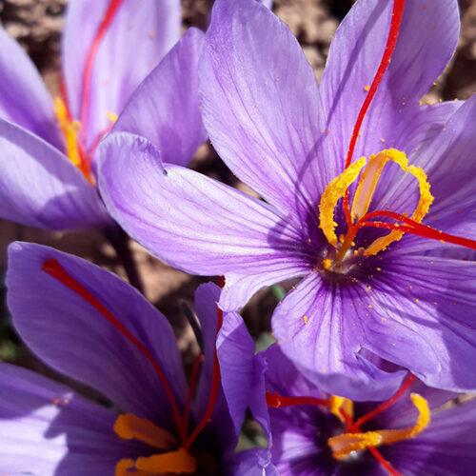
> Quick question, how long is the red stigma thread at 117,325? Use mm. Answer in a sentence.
At full length, the red stigma thread at 117,325 measures close to 31 millimetres.
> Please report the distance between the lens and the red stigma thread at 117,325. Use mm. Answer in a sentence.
From the viewpoint of this photo, the red stigma thread at 117,325 is 145 millimetres away.
